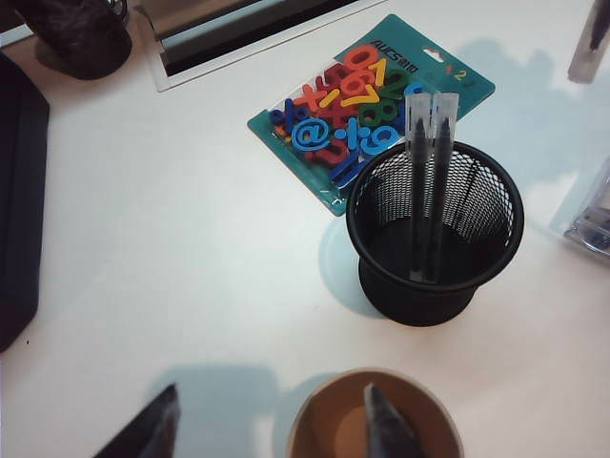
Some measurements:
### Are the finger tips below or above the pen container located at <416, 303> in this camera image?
The finger tips appear below the pen container located at <416, 303> in the camera image.

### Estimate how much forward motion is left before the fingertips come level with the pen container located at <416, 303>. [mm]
It's 152 mm.

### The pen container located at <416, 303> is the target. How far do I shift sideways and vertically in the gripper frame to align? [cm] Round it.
It's 7 cm right and 9 cm down in the gripper's frame.

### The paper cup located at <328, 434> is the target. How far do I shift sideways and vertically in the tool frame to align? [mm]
The sideways and vertical offset from the gripper's axis to the paper cup located at <328, 434> is 17 mm right and 148 mm down.

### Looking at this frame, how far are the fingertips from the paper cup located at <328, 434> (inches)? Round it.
approx 7 in

